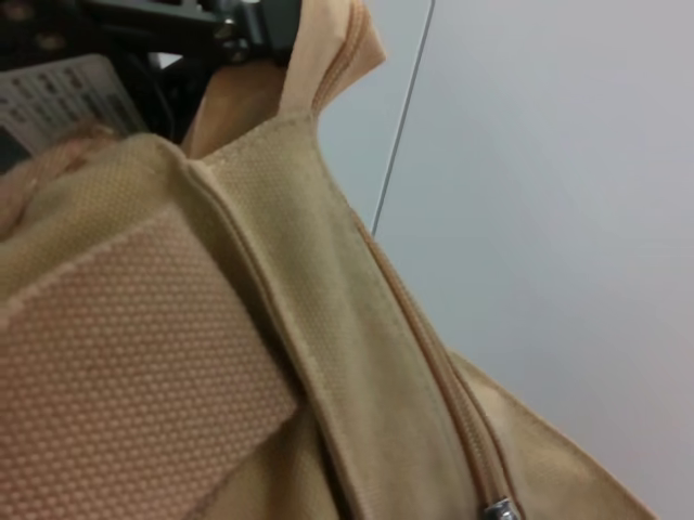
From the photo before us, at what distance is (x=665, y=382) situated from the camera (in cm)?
37.0

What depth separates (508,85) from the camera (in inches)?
17.71

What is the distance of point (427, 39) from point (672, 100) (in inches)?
6.75

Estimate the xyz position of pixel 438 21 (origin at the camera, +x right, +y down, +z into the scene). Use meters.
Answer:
(0.061, -0.175, 0.480)

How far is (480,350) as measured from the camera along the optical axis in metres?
0.42

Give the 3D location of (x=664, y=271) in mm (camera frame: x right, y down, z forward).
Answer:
(180, 6, 386)

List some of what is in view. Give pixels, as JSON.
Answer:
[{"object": "small silver slider", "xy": [501, 509]}, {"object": "zipper", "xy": [434, 359]}]

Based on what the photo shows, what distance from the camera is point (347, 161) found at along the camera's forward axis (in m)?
0.47

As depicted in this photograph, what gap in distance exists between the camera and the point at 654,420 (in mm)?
367

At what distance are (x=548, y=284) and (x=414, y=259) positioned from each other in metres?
0.09

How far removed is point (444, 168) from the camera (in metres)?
0.45

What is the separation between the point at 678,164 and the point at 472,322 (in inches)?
6.10

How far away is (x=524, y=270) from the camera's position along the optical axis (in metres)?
0.42

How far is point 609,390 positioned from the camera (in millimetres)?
381

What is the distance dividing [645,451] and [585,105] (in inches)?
8.44
